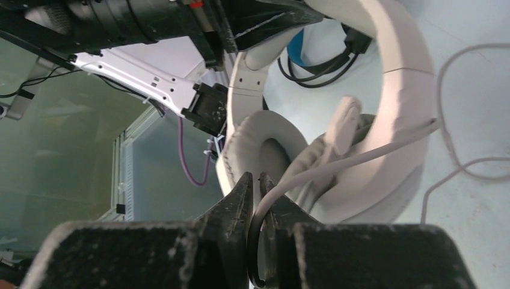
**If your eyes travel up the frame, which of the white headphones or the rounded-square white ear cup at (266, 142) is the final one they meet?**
the rounded-square white ear cup

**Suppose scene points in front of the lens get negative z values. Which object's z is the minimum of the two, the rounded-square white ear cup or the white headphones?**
the rounded-square white ear cup

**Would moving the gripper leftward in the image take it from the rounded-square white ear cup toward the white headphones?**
no

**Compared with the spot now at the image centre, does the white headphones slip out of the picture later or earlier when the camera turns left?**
earlier

